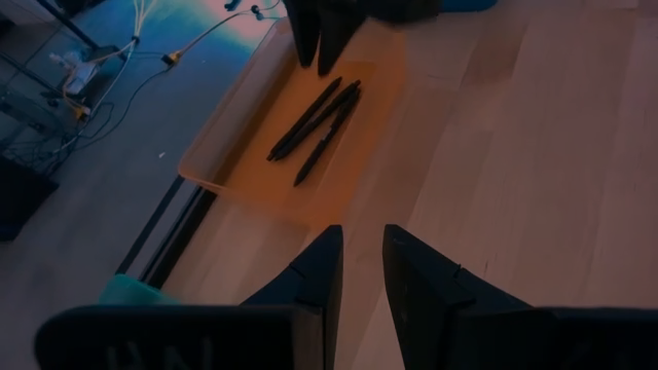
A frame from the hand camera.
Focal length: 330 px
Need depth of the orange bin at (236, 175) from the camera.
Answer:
42 cm
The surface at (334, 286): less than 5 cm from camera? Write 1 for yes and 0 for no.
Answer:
0
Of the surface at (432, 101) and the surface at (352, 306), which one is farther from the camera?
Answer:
the surface at (432, 101)
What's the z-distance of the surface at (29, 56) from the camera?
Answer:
320 cm
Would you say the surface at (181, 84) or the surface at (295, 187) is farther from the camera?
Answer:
the surface at (181, 84)
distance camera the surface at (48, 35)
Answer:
334 cm
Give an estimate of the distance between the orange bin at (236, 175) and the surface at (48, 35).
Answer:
429 cm
